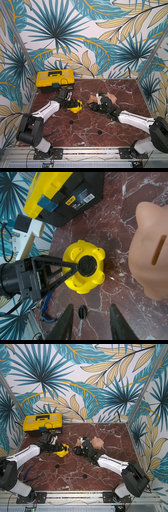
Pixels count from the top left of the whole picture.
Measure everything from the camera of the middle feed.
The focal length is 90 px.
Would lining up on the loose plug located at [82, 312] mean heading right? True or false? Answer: false
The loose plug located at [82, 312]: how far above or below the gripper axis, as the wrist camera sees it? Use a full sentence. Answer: According to the wrist camera, the loose plug located at [82, 312] sits relative to the claw's center line at 18.6 cm down.
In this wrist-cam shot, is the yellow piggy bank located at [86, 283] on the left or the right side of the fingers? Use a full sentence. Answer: The lateral correction needed for the yellow piggy bank located at [86, 283] is to the left.
